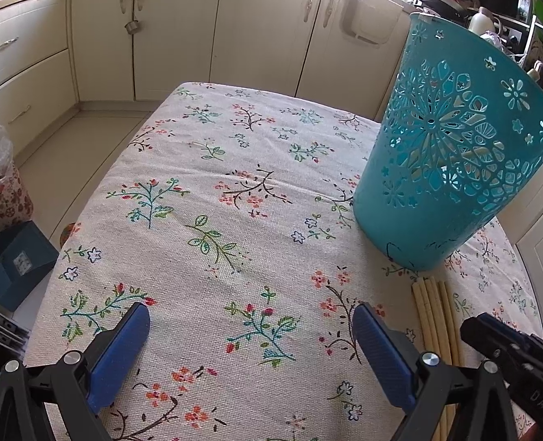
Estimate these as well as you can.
Compared with the surface at 131,202, is the surface at 434,208 closer to the camera? Write 1 for yes and 0 for no. 1
How far back from the lens is the surface at 232,193? No need to be exact. 17 centimeters.
Who's farther from the camera here, the surface at 130,73 or the surface at 423,68? The surface at 130,73.
Looking at this photo, is the surface at 318,142 or the surface at 427,260 farther from where the picture was taken? The surface at 318,142.
How far does the surface at 131,202 sit from the surface at 434,208? No need to be exact. 19 centimeters.
Calculate the distance from the surface at 427,260 to the surface at 318,142. No need to be exact. 16 centimeters.
Any idea how far the surface at 232,193 is from the surface at 130,73? No need to be exact. 110 centimeters.
